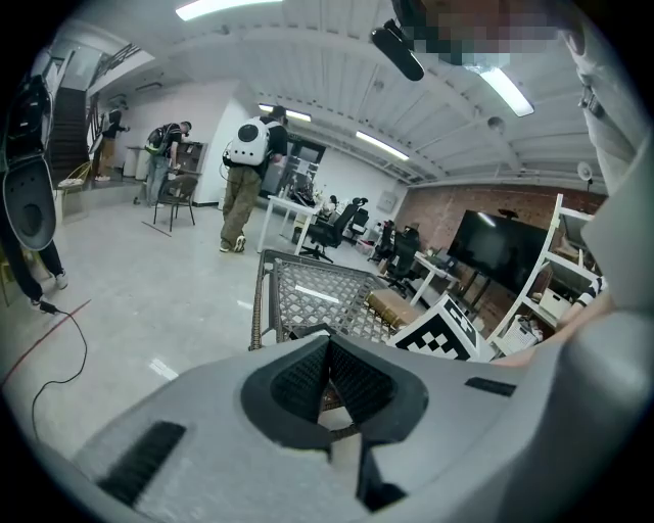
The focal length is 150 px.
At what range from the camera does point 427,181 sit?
11.673ft

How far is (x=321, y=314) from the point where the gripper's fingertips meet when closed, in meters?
0.317

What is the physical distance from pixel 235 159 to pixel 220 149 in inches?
89.03

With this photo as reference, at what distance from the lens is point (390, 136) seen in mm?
2719

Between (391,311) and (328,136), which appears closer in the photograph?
(391,311)

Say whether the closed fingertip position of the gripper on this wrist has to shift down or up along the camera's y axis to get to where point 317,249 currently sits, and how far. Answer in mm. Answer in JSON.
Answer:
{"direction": "up", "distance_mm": 212}

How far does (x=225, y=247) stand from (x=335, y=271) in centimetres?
151.1

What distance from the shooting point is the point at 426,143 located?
2.330 m

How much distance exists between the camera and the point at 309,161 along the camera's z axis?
14.521ft

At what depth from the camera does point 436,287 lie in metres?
2.397

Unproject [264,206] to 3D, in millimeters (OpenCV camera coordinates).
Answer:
(-2073, -1749, 4714)

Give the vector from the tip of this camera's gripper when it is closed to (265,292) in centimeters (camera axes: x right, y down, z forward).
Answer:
(-18.6, 4.1, 30.9)

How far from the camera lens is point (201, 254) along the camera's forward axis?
1.384 m

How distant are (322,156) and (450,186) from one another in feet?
11.972

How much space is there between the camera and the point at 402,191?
4.432 metres

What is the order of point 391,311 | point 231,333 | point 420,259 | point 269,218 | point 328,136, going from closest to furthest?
1. point 391,311
2. point 231,333
3. point 269,218
4. point 420,259
5. point 328,136

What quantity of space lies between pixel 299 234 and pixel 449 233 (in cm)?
291.5

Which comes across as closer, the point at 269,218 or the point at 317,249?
the point at 269,218

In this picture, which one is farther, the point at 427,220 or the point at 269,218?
the point at 427,220

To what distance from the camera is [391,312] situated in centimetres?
46.0

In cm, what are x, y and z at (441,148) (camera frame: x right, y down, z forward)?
(225.4, -219.5, 221.5)

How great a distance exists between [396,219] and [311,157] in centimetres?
341.6

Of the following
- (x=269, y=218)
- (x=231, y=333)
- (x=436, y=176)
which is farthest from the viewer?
(x=436, y=176)

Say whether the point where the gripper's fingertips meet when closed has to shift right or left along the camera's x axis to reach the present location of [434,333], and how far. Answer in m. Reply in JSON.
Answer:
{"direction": "right", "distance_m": 0.087}

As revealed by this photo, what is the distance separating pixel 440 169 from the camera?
2.936 m

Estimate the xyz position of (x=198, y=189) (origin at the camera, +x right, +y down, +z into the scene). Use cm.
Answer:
(-258.7, -142.3, 241.2)

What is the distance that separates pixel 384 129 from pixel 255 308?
3.887 m
